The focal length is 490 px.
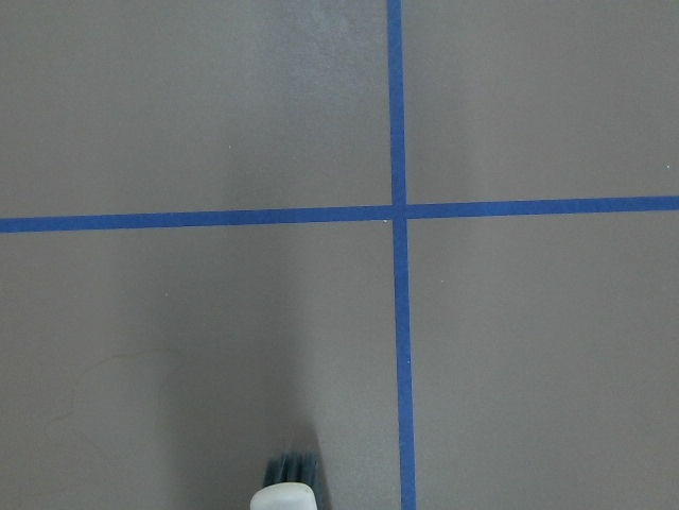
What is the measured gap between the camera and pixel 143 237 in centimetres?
33.6

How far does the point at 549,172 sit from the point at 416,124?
0.315 ft

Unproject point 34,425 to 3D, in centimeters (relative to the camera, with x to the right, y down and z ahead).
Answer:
(-20.9, 11.8, 33.4)

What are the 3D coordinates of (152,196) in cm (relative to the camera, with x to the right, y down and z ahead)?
(-12.9, -3.9, 33.6)

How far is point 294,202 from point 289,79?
0.09m

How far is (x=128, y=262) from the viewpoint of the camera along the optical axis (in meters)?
0.34

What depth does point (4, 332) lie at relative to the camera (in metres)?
0.34

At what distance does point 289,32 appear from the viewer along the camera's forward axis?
337 mm

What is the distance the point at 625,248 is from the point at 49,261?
1.290ft

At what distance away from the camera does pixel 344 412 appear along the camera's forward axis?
0.33 meters

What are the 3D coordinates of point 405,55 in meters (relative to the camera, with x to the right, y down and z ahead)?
(0.044, -0.135, 0.336)

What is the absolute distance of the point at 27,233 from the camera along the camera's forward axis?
0.34m

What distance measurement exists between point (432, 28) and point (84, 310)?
0.31m

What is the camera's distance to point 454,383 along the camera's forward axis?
1.092 ft

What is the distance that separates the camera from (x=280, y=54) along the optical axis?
336 mm

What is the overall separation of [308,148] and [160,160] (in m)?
0.10

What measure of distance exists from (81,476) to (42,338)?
0.320 feet

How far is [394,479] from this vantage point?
0.33 meters
